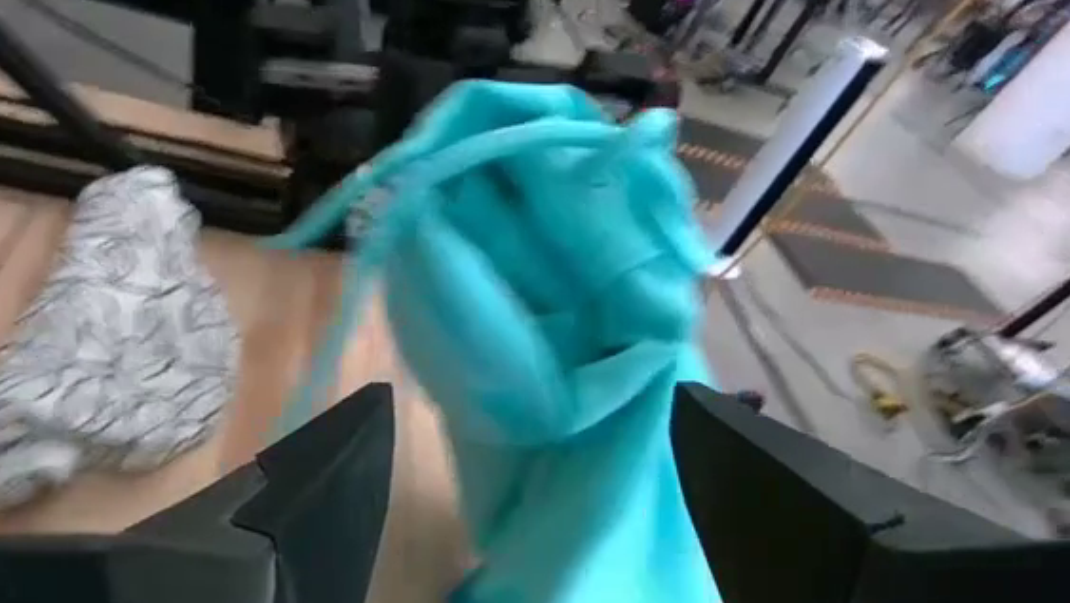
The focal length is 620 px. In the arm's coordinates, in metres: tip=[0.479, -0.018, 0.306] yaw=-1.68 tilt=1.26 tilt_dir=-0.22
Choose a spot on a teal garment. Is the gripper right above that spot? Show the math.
Teal garment: at (559, 303)
Spot straight below the gripper: below the image
Offset right in the image: about 0.017 m
Offset up in the image: about 0.052 m
Image right, in the arm's axes = (cos(yaw), sin(yaw)) = (cos(-1.68), sin(-1.68)) = (-0.109, -0.994)
Image up, in the arm's axes = (-sin(yaw), cos(yaw)) = (0.994, -0.109)
Move = offset right * image right + offset up * image up = 0.017 * (-0.109, -0.994) + 0.052 * (0.994, -0.109) = (0.050, -0.023) m
New position = tip + move = (0.479, -0.018) + (0.050, -0.023) = (0.529, -0.041) m
Distance to move = sqrt(0.050^2 + (-0.023)^2) = 0.055 m
Lined up (within 0.02 m)? 0.055 >= 0.02, so no
